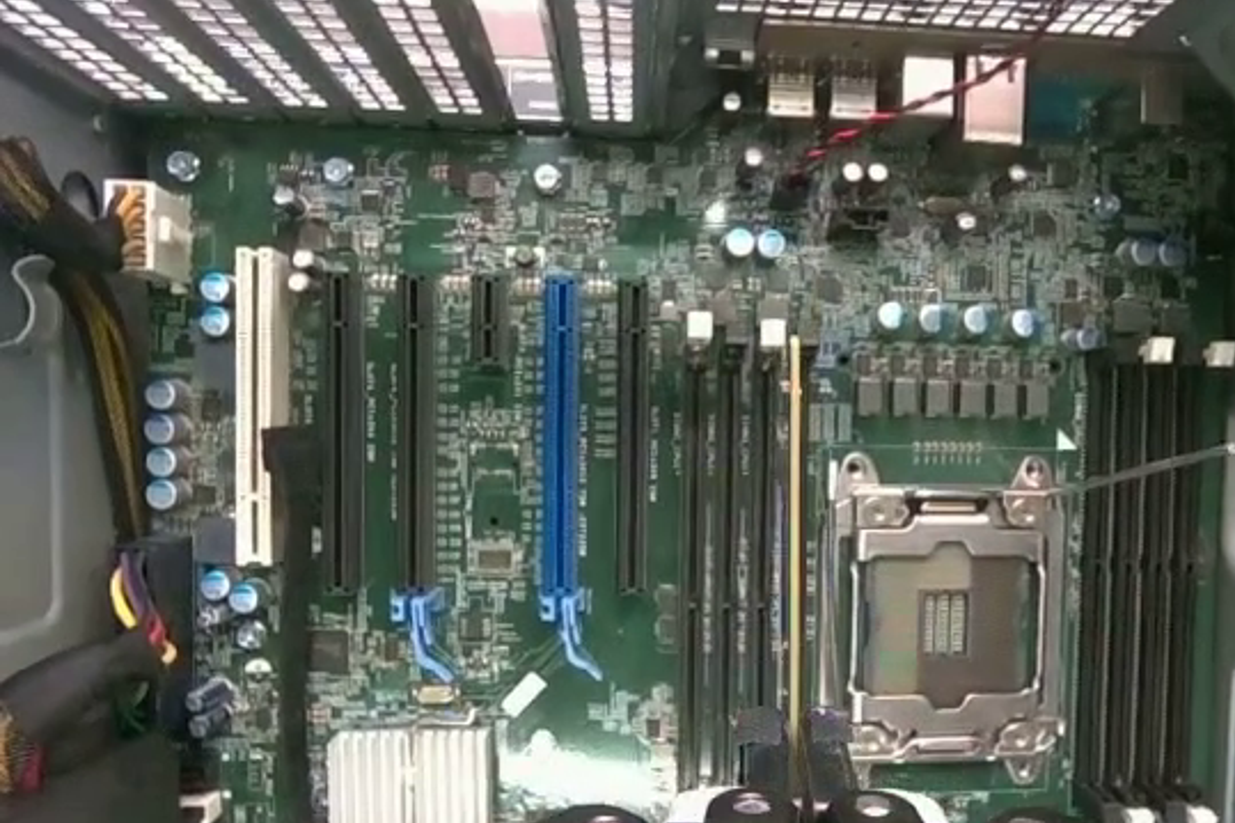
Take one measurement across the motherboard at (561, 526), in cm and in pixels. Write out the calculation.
Physical size ≈ 26.5 cm
Edge pixels: (194, 538), (1094, 510)
Apparent size = √((1094 − 194)² + (538 − 510)²) = 900 px
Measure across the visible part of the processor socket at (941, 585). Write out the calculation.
Physical size ≈ 8.3 cm
Edge pixels: (940, 758), (943, 488)
Apparent size = √((943 − 940)² + (758 − 488)²) = 270 px
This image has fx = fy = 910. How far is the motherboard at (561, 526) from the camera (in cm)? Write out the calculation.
Distance = focal length × physical size / apparent size = 910 × 26.5 / 900 = 26.8 cm
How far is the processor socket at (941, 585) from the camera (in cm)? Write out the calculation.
Distance = focal length × physical size / apparent size = 910 × 8.3 / 270 = 28.0 cm
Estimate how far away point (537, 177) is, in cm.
25.8
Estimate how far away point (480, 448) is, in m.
0.26
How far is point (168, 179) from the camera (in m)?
0.25
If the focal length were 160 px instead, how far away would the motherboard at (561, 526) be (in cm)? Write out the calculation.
Distance = focal length × physical size / apparent size = 160 × 26.5 / 900 = 4.7 cm
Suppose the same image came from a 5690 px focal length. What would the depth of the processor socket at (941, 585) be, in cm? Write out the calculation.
Distance = focal length × physical size / apparent size = 5690 × 8.3 / 270 = 174.9 cm
